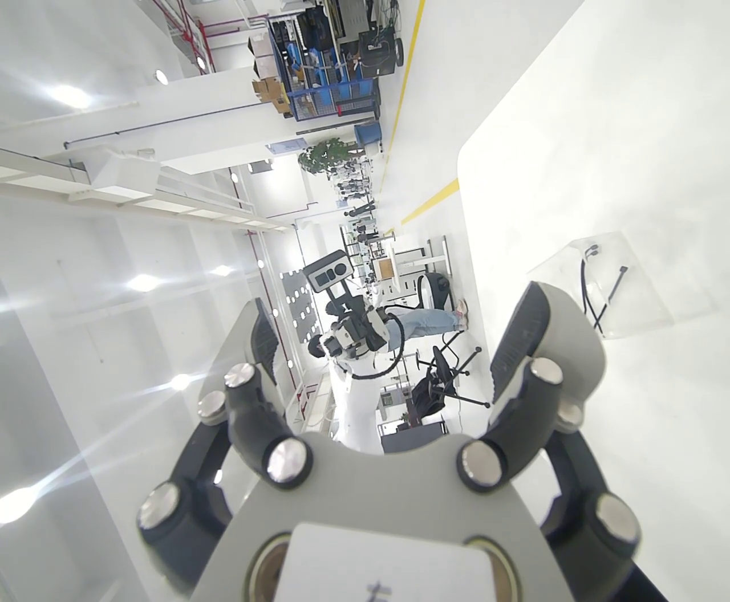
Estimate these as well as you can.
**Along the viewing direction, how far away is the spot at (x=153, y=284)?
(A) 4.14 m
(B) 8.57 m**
A

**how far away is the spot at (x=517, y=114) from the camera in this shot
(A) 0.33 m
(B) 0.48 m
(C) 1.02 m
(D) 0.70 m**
A

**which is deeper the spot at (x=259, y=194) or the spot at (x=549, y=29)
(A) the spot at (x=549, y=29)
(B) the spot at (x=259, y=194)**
B

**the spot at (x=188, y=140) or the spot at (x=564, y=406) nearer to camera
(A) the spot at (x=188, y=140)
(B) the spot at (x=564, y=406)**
B

